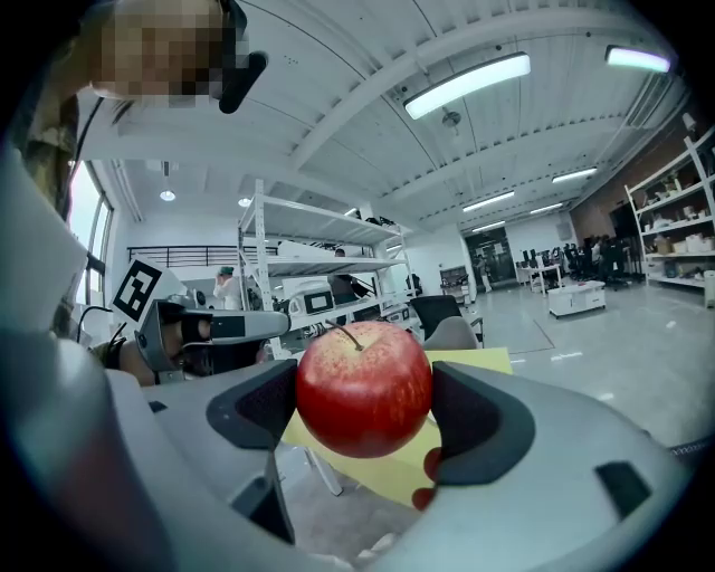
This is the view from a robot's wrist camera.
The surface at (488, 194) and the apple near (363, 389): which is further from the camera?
the surface at (488, 194)
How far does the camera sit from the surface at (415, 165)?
238 centimetres
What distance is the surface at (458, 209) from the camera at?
424 centimetres
